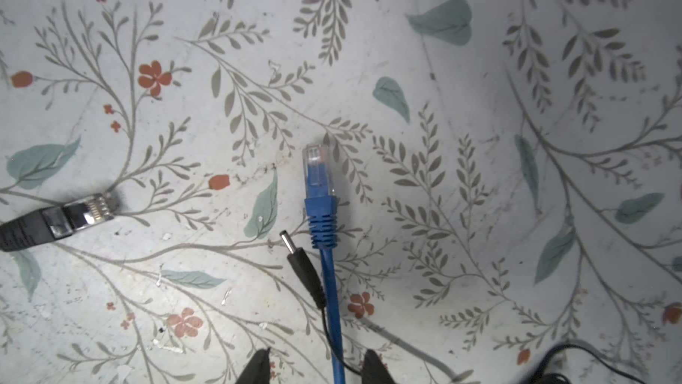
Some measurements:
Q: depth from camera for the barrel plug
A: 116mm
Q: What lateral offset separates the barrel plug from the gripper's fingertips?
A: left: 6mm
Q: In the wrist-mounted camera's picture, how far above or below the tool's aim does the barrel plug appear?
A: up: 18mm
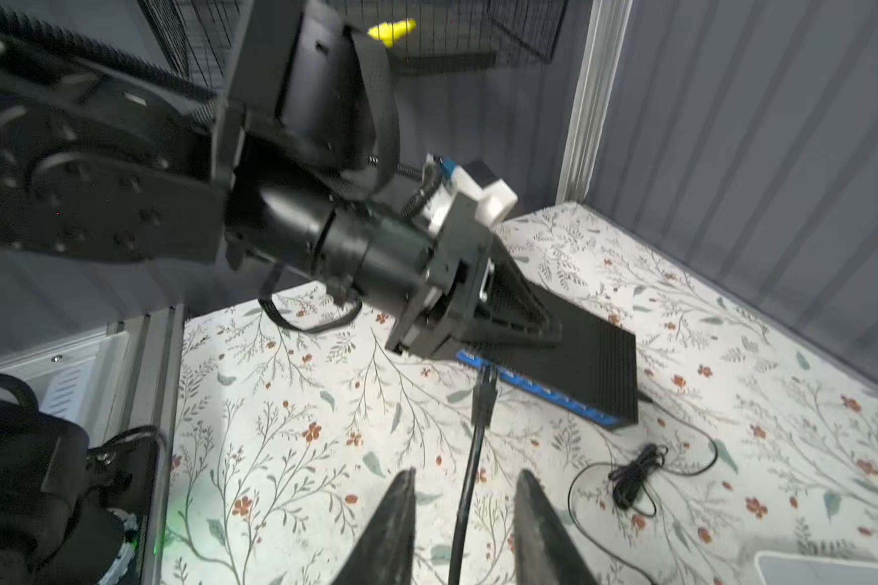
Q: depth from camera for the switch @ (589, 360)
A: 231mm
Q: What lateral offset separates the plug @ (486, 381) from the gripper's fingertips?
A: right: 15mm
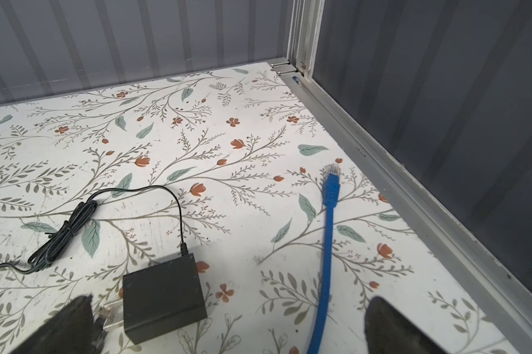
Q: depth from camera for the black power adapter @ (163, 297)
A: 172mm
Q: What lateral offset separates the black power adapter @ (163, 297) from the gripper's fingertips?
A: left: 40mm
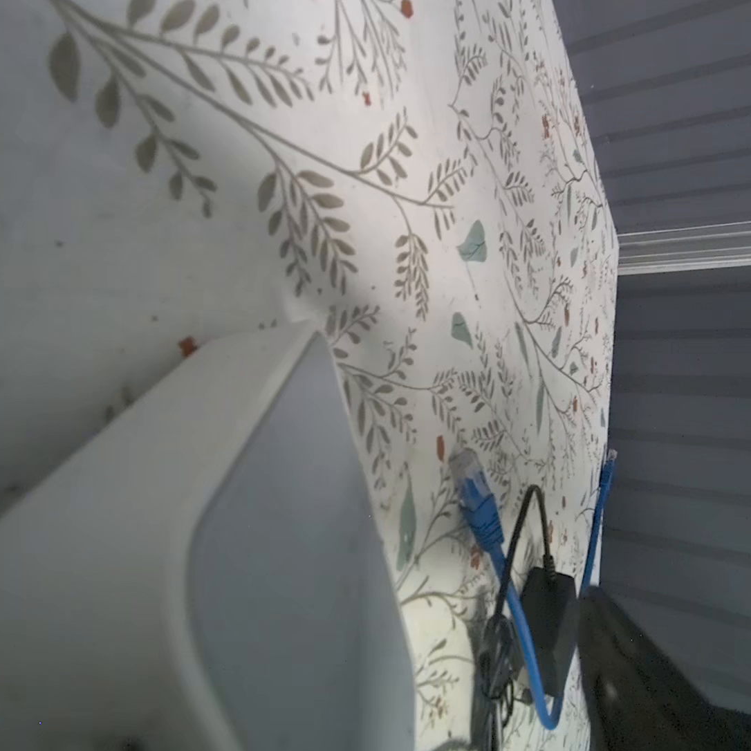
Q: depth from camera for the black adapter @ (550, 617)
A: 250mm
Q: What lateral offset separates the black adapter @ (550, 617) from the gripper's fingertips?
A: right: 81mm
